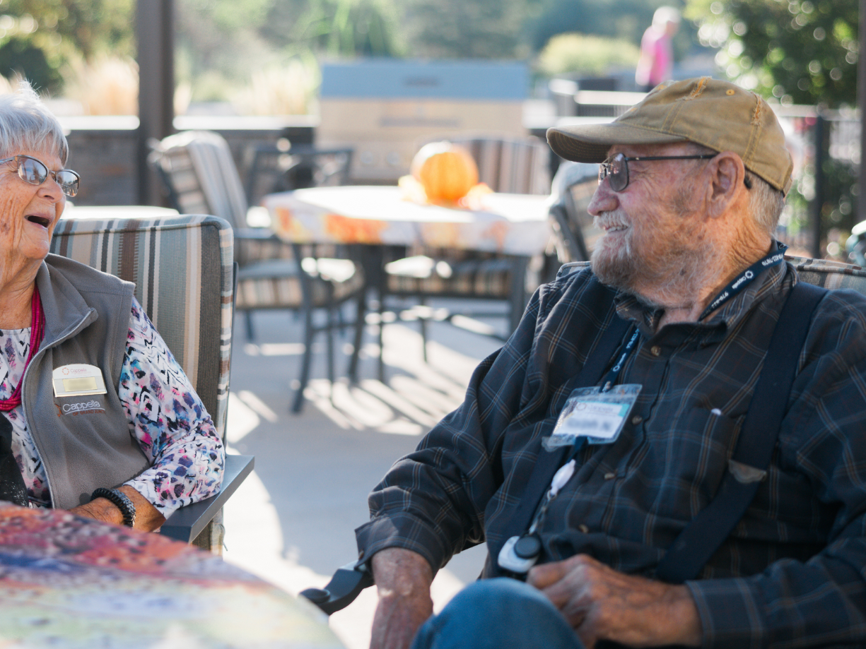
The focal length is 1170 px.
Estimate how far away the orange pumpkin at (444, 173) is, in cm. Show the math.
Endpoints: (410, 172), (478, 172)
Physical span ≈ 27.5 cm
Apparent span = 478 − 410 = 68 px
Distance from the camera = focal length × physical span / apparent span = 1170 × 27.5 / 68 = 473.2 cm
